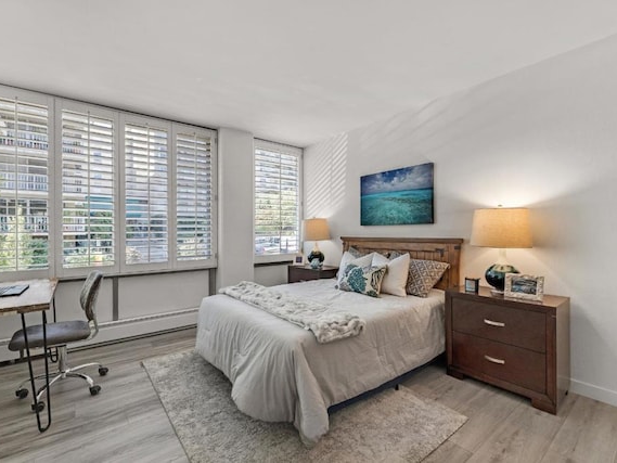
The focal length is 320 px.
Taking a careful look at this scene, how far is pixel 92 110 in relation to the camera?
3291 millimetres

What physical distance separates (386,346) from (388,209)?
1848mm

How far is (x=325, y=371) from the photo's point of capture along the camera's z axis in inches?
78.3

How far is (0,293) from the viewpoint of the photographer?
221cm

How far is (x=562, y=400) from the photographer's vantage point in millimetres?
2365

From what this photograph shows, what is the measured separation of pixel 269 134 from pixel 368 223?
6.11 ft

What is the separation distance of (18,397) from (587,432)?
3871 millimetres

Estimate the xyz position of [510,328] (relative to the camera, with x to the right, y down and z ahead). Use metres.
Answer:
(1.49, 0.71, 2.42)

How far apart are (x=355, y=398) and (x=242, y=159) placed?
321cm

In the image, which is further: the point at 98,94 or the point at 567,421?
the point at 98,94

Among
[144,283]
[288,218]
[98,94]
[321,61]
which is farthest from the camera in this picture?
[288,218]

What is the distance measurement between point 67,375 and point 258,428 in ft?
5.48

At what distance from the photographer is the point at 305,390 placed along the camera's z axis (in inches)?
72.0

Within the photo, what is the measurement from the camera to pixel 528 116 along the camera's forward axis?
2.74 metres

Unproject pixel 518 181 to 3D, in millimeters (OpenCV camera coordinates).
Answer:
(1796, -427, 2802)

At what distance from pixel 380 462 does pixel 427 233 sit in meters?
2.29

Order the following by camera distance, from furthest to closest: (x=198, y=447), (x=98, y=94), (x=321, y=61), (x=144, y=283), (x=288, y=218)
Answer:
(x=288, y=218) > (x=144, y=283) > (x=98, y=94) > (x=321, y=61) > (x=198, y=447)

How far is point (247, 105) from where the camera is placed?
346 centimetres

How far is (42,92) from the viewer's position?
302 centimetres

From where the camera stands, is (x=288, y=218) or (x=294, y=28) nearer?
(x=294, y=28)

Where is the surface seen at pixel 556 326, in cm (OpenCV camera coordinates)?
(168, 65, 223)

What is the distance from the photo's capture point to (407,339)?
8.27 feet

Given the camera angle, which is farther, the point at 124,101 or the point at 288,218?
the point at 288,218
